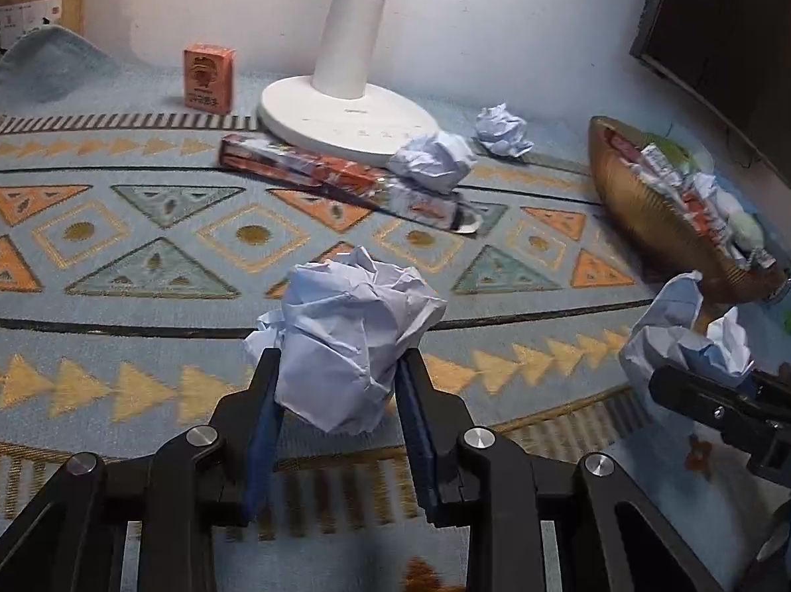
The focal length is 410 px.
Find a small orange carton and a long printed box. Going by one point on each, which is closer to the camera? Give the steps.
Small orange carton: pixel (209, 78), depth ≈ 29.6 cm
Long printed box: pixel (336, 177), depth ≈ 25.6 cm
Depths: 25.6 < 29.6
Closer to the camera: long printed box
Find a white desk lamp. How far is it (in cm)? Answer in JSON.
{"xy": [349, 118], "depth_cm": 32.1}
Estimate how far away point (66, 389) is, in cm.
13.0
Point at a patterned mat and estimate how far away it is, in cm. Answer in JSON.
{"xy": [77, 237], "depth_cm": 19.0}
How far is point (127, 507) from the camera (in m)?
0.059
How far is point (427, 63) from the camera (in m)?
0.424
